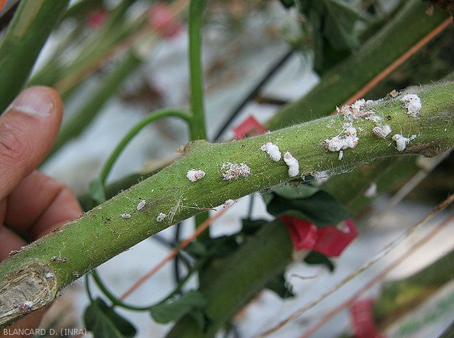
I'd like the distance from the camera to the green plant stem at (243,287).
The depth is 11.2 inches.
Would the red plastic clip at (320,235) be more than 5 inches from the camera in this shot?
Yes
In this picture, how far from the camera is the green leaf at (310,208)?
Around 10.7 inches.
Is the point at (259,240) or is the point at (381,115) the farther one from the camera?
It would be the point at (259,240).
